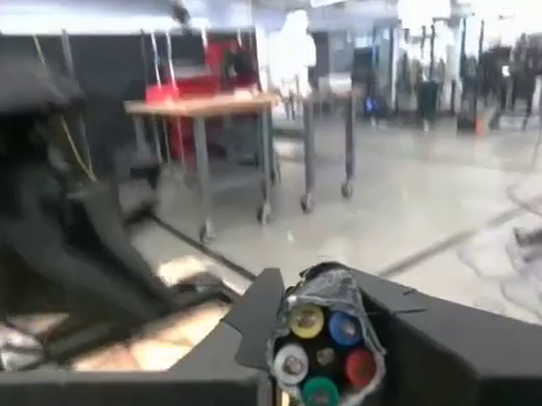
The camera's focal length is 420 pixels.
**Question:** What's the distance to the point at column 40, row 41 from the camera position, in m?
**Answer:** 3.970 meters.

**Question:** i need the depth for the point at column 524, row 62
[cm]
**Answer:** 525.0 centimeters.

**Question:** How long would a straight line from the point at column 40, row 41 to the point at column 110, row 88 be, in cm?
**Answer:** 75.9 centimeters.

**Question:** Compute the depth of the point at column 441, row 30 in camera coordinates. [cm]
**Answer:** 551.8 centimeters.

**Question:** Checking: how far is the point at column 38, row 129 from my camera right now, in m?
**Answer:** 0.200 meters.

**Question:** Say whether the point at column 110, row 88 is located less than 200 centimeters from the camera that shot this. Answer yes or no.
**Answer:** No.

